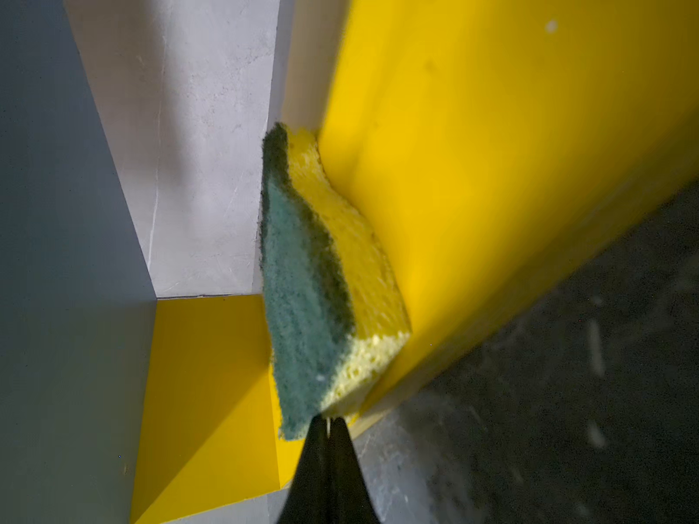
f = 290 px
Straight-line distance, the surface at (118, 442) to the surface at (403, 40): 28.2 centimetres.
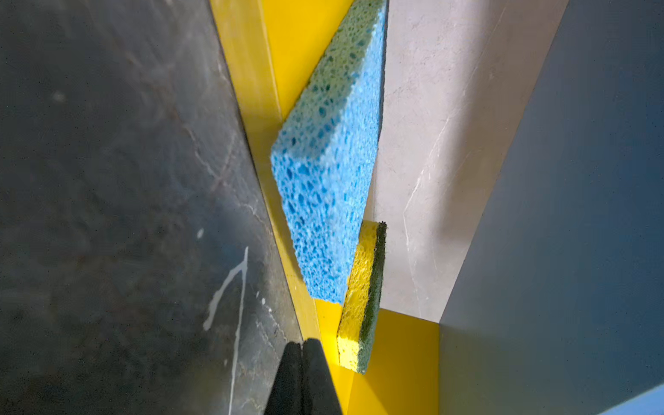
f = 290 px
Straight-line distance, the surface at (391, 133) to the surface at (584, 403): 40.4 centimetres.
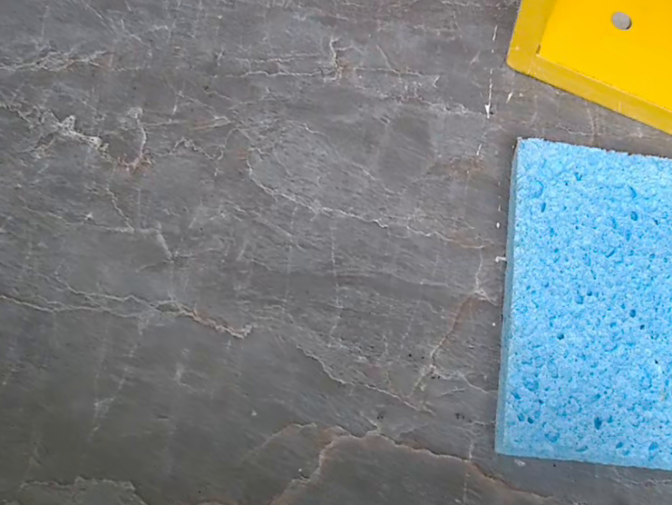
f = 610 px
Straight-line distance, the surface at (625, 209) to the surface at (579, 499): 10.9 centimetres.
